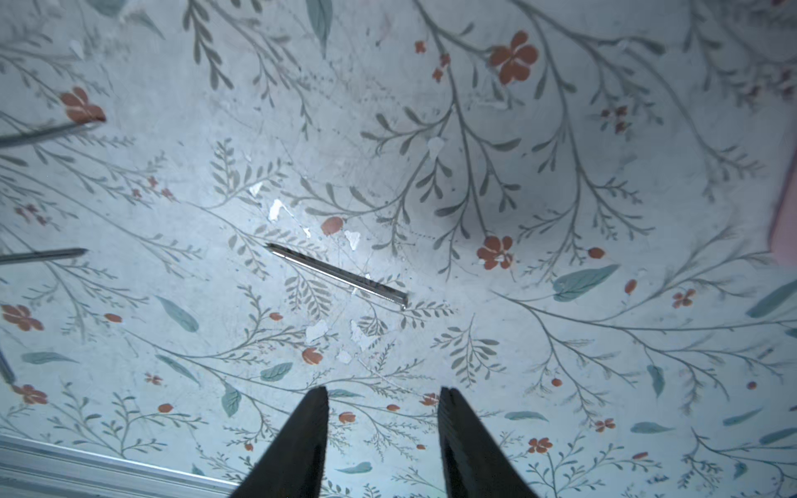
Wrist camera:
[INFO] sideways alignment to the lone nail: 3 cm left.
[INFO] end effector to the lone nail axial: 6 cm.
